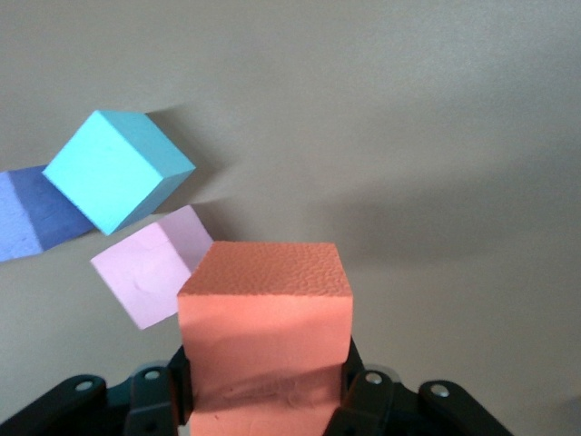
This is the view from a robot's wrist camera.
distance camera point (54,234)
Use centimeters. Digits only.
25.6
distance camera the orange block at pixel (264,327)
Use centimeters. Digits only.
12.2
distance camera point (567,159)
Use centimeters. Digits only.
25.7
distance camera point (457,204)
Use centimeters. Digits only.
27.2
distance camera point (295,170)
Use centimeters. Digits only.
27.6
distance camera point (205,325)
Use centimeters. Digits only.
12.1
